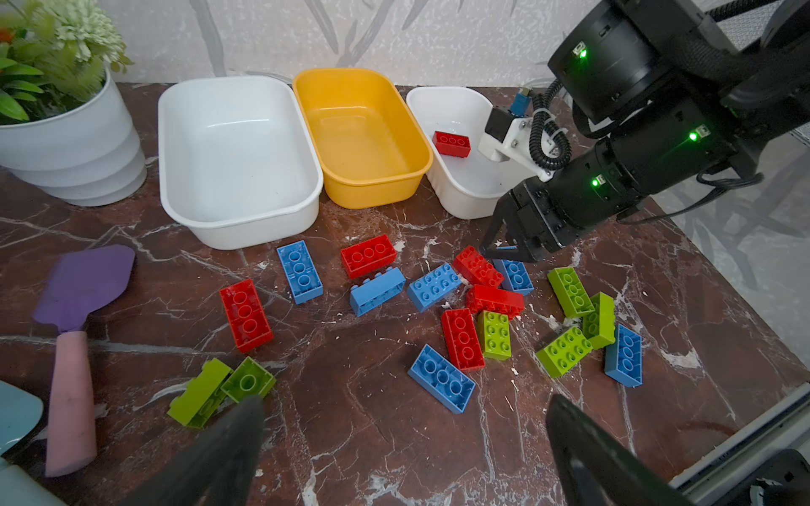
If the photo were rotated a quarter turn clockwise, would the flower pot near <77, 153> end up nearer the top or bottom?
top
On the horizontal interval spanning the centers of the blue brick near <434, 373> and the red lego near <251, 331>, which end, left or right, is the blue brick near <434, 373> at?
right
